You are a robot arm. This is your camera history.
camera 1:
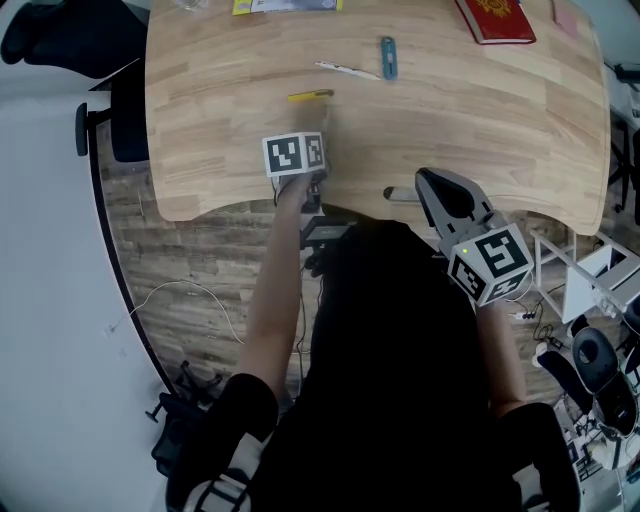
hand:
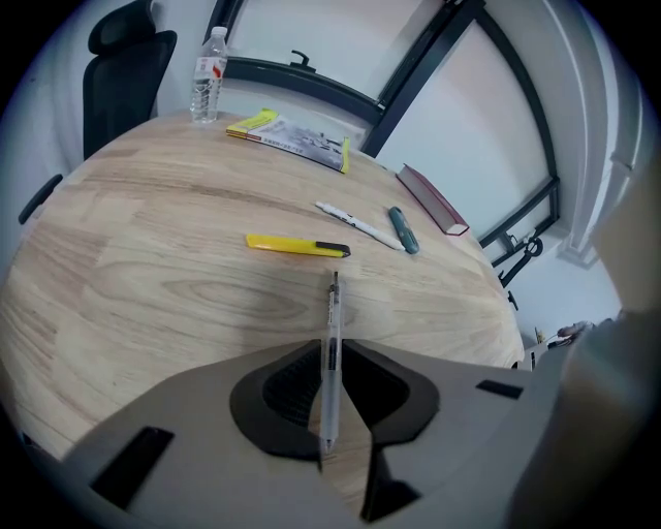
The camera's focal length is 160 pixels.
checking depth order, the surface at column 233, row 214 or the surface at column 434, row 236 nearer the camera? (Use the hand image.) The surface at column 233, row 214.
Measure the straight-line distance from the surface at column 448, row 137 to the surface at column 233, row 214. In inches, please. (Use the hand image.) 45.7 inches.
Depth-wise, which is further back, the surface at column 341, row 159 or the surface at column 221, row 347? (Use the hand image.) The surface at column 341, row 159.
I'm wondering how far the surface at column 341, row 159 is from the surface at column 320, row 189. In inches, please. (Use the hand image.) 5.5 inches.
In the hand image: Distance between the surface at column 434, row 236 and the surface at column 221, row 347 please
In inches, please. 16.9 inches.
